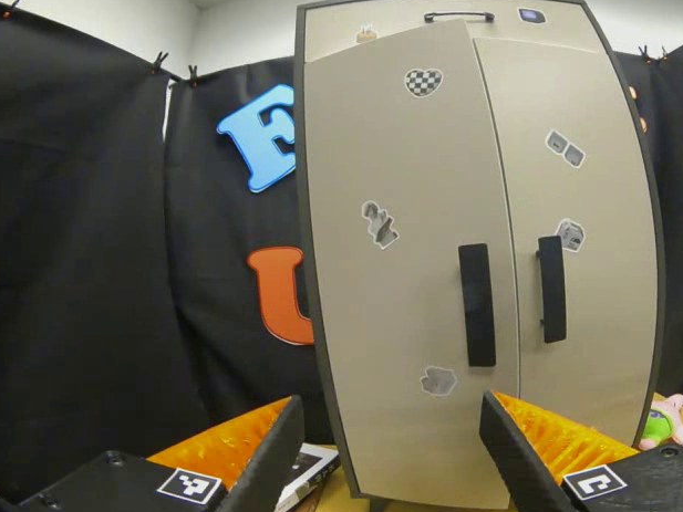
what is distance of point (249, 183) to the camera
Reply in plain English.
The depth of point (249, 183) is 99.0 centimeters.
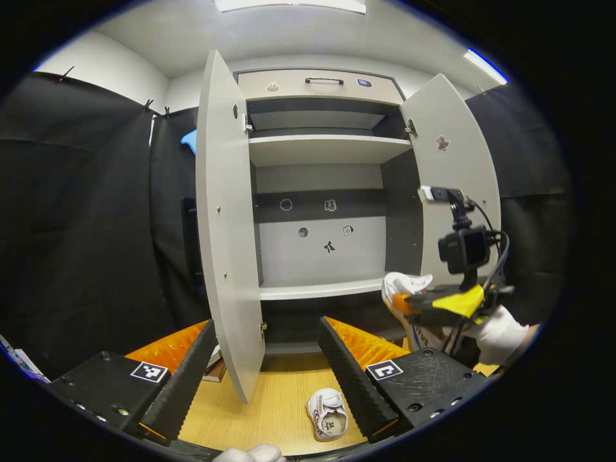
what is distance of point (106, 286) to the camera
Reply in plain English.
The depth of point (106, 286) is 45.8 centimeters.
